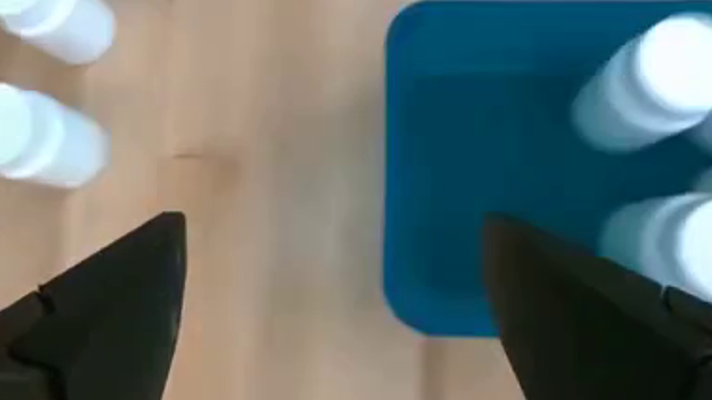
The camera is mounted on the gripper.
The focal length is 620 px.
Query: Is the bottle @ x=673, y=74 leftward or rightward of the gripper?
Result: right
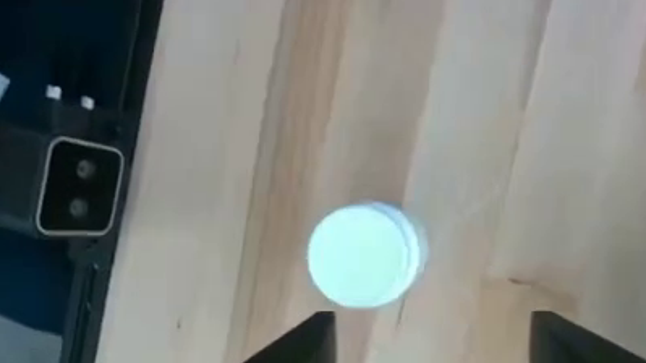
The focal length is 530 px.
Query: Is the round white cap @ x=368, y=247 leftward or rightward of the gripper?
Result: left
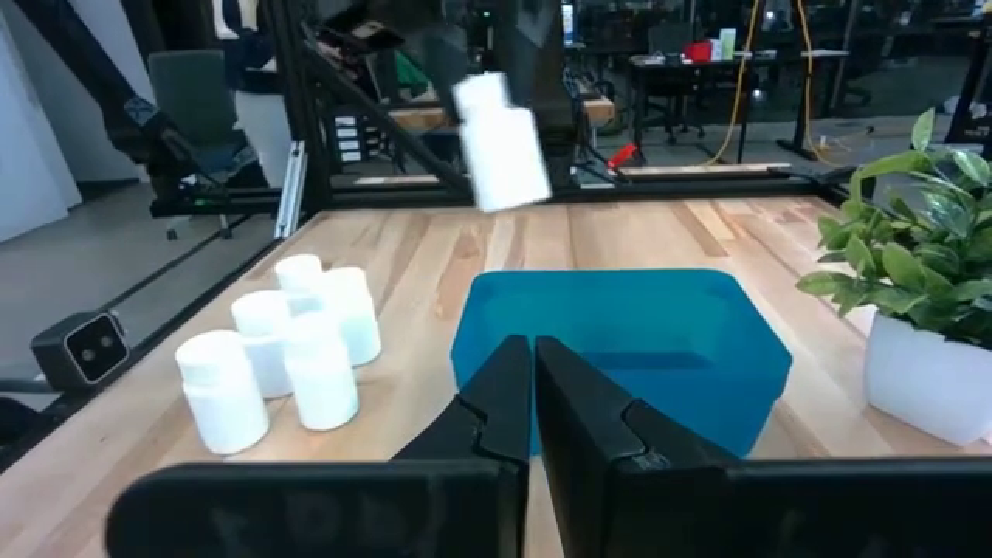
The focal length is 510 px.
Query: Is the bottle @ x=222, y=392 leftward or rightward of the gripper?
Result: left
